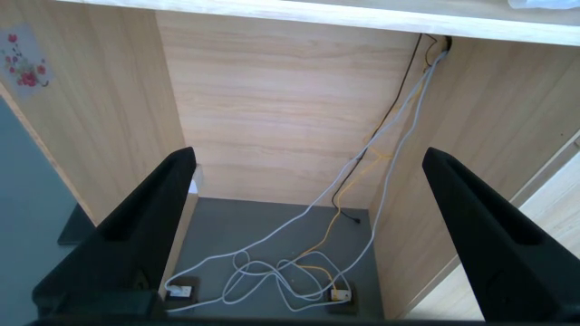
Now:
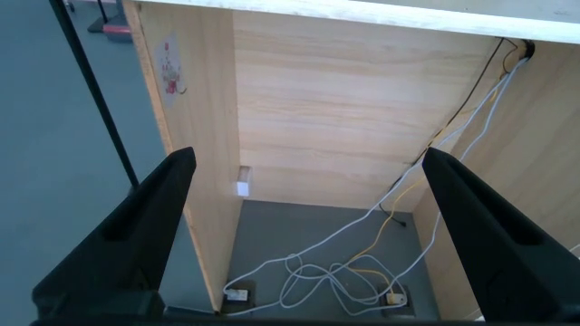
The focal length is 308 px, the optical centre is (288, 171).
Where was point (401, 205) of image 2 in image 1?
[354, 201]
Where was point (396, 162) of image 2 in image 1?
[342, 158]
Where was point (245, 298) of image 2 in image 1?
[187, 294]
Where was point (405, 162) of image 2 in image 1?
[351, 158]
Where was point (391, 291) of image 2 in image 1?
[333, 286]
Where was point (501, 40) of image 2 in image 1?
[421, 34]
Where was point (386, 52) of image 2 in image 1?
[310, 47]
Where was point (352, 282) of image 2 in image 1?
[297, 278]
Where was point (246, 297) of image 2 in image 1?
[188, 293]
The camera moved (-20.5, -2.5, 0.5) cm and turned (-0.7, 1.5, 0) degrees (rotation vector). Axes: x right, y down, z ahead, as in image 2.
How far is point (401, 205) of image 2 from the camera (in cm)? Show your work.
In image 1: (354, 201)
Lens distortion: small
Corrected for the turn = (354, 201) rotated by (0.7, -1.5, 0) degrees = (346, 197)
Parallax in x = 346 - 401 = -55 px
Pixels from centre = 346 - 288 = 58 px
Depth = (focal length * move right - pixels from centre * move ahead) / parallax = (308 * (-20.5) - 58 * 0.5) / (-55) = (-6314 - 29) / (-55) = -6343 / (-55) = 115.3 cm
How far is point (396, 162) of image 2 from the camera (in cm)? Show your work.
In image 1: (342, 158)
Lens distortion: small
Corrected for the turn = (342, 158) rotated by (0.7, -1.5, 0) degrees = (334, 154)
Parallax in x = 334 - 396 = -62 px
Pixels from centre = 334 - 288 = 46 px
Depth = (focal length * move right - pixels from centre * move ahead) / parallax = (308 * (-20.5) - 46 * 0.5) / (-62) = (-6314 - 23) / (-62) = -6337 / (-62) = 102.2 cm
